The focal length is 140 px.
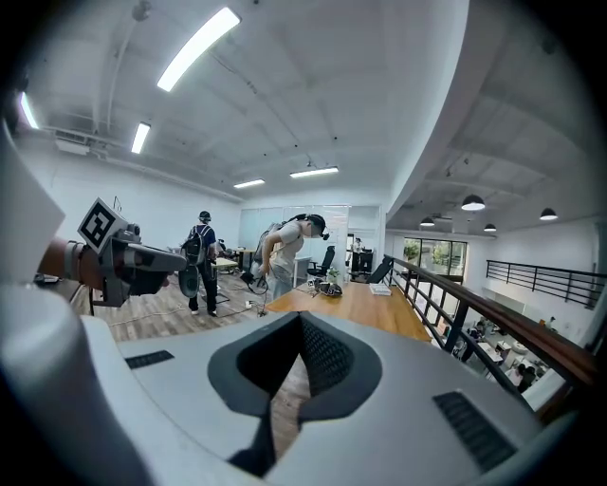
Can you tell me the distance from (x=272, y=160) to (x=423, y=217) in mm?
6516

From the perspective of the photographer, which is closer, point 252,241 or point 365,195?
point 365,195

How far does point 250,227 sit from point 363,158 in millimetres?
4648

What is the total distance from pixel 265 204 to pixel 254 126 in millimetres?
2902

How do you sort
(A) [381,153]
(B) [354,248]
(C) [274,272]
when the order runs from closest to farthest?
(C) [274,272]
(A) [381,153]
(B) [354,248]

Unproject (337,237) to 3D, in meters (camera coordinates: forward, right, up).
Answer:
(4.159, 1.004, 0.115)

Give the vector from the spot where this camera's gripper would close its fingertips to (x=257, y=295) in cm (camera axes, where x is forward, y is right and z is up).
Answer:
(278.3, -96.8, -110.3)

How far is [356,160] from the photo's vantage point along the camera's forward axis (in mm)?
3735

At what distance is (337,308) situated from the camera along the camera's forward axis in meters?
0.95

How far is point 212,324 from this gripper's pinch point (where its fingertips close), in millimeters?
2258

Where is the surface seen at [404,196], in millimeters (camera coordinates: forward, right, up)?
(2187, 1807, 815)

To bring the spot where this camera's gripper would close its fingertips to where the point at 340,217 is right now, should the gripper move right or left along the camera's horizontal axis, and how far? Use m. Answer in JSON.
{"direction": "right", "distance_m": 1.136}

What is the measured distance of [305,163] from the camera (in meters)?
4.22

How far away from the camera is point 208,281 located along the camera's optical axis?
1.98 meters

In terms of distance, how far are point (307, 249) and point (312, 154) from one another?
9.337 ft

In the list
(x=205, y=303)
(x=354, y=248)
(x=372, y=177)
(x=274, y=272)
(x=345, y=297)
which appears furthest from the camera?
(x=354, y=248)

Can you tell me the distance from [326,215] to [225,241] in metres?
4.12

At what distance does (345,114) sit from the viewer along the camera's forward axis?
2.27 metres

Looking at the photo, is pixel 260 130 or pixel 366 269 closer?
pixel 260 130

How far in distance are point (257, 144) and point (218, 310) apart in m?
4.07

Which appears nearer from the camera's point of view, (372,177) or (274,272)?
(274,272)

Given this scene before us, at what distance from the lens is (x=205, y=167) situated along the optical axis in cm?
406.0

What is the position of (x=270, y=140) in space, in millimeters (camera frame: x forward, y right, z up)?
(3299, -854, 2666)

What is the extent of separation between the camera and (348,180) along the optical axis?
4.02 m

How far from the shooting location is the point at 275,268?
1372mm

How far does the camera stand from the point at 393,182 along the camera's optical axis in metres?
2.89

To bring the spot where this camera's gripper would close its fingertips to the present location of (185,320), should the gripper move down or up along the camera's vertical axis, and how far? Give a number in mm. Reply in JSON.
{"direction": "down", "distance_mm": 1066}
